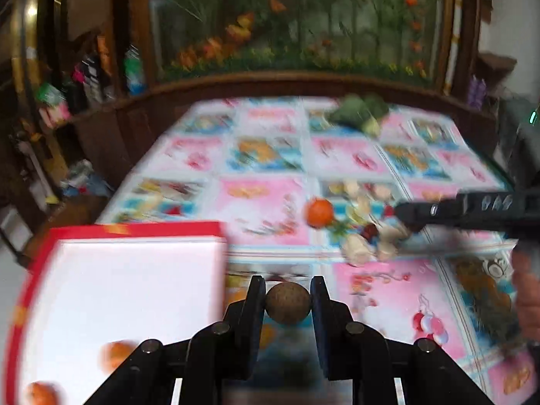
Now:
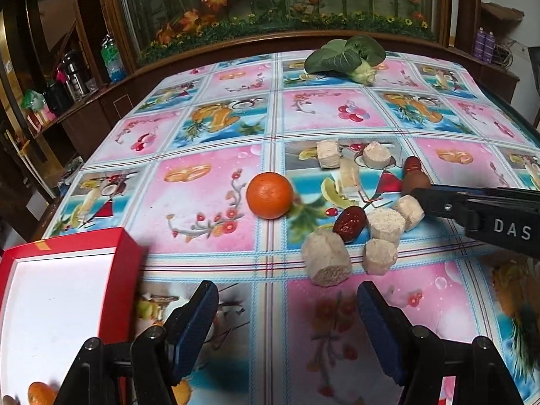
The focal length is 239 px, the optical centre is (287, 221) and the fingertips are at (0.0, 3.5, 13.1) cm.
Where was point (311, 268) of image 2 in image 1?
[350, 253]
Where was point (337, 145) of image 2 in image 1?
[357, 184]
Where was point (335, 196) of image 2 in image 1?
[356, 217]
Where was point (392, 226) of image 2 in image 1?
[393, 235]
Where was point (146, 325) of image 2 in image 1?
[234, 292]
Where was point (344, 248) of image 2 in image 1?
[367, 244]
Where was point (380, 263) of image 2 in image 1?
[388, 254]
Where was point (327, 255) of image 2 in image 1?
[360, 246]
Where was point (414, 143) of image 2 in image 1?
[407, 186]
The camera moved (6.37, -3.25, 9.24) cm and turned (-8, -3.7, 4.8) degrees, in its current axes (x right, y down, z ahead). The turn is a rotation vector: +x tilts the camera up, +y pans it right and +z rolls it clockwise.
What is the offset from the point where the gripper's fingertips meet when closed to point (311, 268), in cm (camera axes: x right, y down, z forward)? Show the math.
Same point in image 1: (350, 253)
Lens distortion: small
With the camera's turn undone = (350, 253) rotated by (8, 3.7, -4.8) degrees = (367, 214)
Parallax in x = 367 - 311 = 56 px
Pixels from centre = 367 - 287 = 80 px
Depth = (focal length * move right - pixels from centre * move ahead) / parallax = (239 * 6.37 - 80 * 9.24) / 56 = (1522.43 - 739.2) / 56 = 783.23 / 56 = 14.0 cm
Right of the camera = (x - centre x) * depth / focal length = (311 - 287) * 14.0 / 239 = 1.4 cm
Down from the camera = (y - centre y) * depth / focal length = (268 - 221) * 14.0 / 239 = 2.8 cm
Offset = (right, down, depth) - fingertips = (1.4, 2.8, 14.0) - (0.0, 3.5, 13.1) = (1.4, -0.7, 0.9) cm
Between the fingers? maybe
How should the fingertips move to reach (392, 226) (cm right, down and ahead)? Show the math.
Same point in image 1: (393, 235)
Lens distortion: small
With the camera's turn undone = (393, 235) rotated by (8, 3.7, -4.8) degrees = (412, 192)
Parallax in y = 192 - 226 = -34 px
Pixels from centre = 192 - 221 = -29 px
Depth = (focal length * move down - pixels from centre * move ahead) / parallax = (239 * (-3.25) - (-29) * 9.24) / (-34) = (-776.75 - (-267.96)) / (-34) = -508.79 / (-34) = 15.0 cm
Right of the camera: about 7.1 cm
Down from the camera: about 0.4 cm
Offset = (right, down, depth) - fingertips = (7.1, 0.4, 15.0) - (0.0, 3.5, 13.1) = (7.1, -3.1, 1.9) cm
Between the fingers? no
